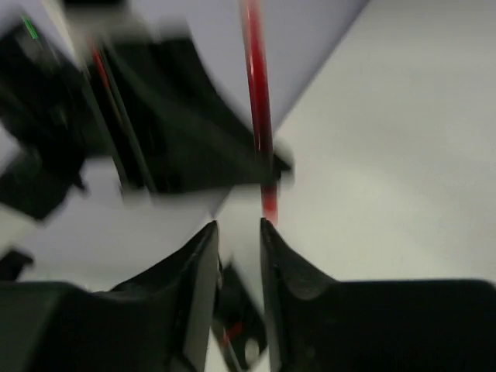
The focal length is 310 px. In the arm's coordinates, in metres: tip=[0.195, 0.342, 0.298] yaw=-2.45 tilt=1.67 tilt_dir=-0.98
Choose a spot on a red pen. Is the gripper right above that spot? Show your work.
Red pen: at (252, 17)
Spot straight below the gripper: (458, 365)
Error right in the picture ≈ 0.061 m (measured parallel to the ground, though from here the point appears left of the landing spot)
Error up in the picture ≈ 0.058 m
Picture right, in the arm's axes = (cos(yaw), sin(yaw)) = (cos(-2.45), sin(-2.45)) = (-0.770, -0.638)
Picture up, in the arm's axes = (-sin(yaw), cos(yaw)) = (0.638, -0.770)
Move = error right × picture right + error up × picture up = 0.061 × (-0.770, -0.638) + 0.058 × (0.638, -0.770) = (-0.010, -0.084) m
New position = tip + move = (0.195, 0.342) + (-0.010, -0.084) = (0.185, 0.258) m
Distance to move = √((-0.010)² + (-0.084)²) = 0.085 m
Lined up (within 0.02 m)? 0.085 ≥ 0.02, so no
